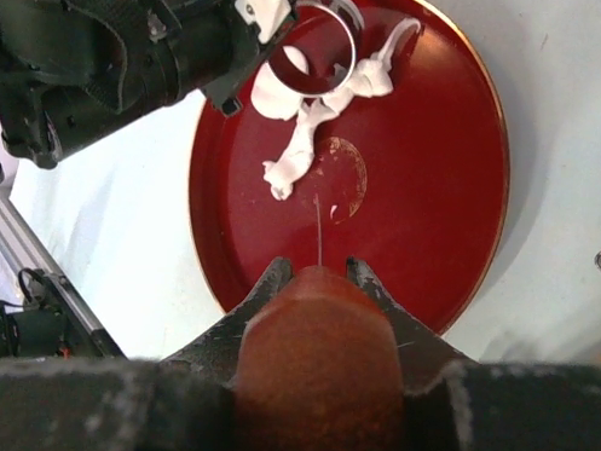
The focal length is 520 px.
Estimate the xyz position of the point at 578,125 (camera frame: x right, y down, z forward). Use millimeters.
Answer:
(171, -62, 308)

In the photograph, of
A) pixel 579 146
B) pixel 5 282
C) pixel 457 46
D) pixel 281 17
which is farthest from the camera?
pixel 5 282

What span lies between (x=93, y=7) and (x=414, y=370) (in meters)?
0.165

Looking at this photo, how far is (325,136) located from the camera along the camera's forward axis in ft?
1.397

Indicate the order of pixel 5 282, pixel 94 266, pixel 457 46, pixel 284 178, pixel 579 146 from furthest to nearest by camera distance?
pixel 5 282 > pixel 94 266 > pixel 284 178 > pixel 457 46 > pixel 579 146

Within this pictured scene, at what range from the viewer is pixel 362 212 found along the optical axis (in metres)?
0.403

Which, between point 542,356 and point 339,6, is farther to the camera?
point 339,6

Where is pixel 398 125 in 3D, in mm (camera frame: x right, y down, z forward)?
(73, -75, 383)

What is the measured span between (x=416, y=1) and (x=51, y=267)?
0.601 metres

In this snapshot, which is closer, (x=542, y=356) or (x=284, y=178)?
(x=542, y=356)

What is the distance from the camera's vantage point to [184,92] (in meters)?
0.275

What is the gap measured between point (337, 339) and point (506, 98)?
31.7 centimetres

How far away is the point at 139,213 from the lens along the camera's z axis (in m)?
0.596

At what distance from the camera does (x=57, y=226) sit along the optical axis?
718mm

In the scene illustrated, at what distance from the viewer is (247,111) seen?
1.579 feet

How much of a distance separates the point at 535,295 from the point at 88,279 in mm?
536

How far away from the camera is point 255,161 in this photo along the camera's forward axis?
1.562 feet

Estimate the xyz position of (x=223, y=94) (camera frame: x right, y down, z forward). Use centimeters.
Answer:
(-4.6, -7.9, 31.2)

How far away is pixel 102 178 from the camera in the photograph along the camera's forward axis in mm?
649

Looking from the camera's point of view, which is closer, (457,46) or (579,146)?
(579,146)

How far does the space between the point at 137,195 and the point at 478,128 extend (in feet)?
1.315

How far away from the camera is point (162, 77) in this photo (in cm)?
25.5

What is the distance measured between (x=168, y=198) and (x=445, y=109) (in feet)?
1.056
